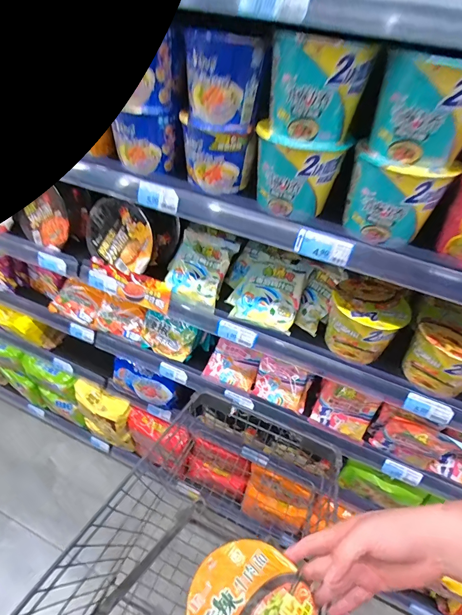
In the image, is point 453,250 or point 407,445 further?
point 407,445

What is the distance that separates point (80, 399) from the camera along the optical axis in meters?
1.127

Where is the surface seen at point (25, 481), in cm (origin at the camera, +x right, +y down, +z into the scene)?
(-75.7, 64.2, 130.3)

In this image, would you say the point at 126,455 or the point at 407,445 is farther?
the point at 126,455

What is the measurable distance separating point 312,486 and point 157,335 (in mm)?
554

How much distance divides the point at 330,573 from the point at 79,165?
0.707 m

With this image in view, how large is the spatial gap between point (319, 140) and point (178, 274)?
403mm

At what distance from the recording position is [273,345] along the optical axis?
71.0 centimetres

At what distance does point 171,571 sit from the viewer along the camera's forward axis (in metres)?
0.793

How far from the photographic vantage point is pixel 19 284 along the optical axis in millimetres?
1048

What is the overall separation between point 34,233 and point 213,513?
1.013m

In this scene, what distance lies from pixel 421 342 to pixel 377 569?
355 millimetres

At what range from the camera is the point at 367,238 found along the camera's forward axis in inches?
20.06

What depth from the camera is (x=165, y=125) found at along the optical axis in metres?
0.566

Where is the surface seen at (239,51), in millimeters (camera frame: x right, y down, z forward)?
(11, -326, 450)

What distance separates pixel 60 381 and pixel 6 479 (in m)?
0.486

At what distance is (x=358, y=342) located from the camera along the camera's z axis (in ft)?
2.053

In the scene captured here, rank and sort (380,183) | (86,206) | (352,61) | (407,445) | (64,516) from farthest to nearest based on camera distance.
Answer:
1. (64,516)
2. (86,206)
3. (407,445)
4. (380,183)
5. (352,61)

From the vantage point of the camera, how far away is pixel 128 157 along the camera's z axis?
0.601 meters

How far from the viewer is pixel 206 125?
20.24 inches

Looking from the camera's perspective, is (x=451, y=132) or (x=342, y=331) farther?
(x=342, y=331)

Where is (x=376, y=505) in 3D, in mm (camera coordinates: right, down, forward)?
(366, 501, 892)

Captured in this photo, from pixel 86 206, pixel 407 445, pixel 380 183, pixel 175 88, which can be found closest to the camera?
pixel 380 183
